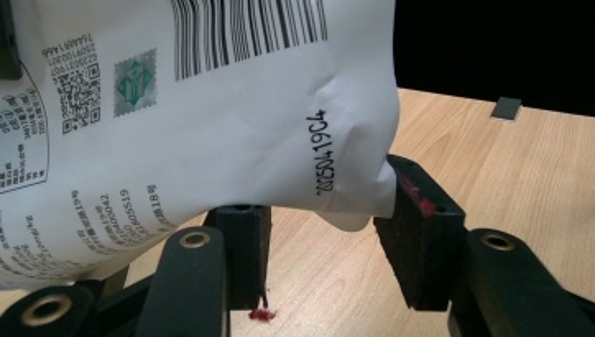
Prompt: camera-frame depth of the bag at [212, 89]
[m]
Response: About 0.066 m.

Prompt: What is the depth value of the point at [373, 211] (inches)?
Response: 3.3 in, roughly.

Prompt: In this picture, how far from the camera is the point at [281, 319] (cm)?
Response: Around 19.9 cm.

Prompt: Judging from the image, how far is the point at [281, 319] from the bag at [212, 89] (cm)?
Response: About 16.6 cm, straight-line.

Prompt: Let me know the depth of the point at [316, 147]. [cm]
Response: Depth: 6.8 cm.

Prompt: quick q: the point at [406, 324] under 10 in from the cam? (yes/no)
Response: yes

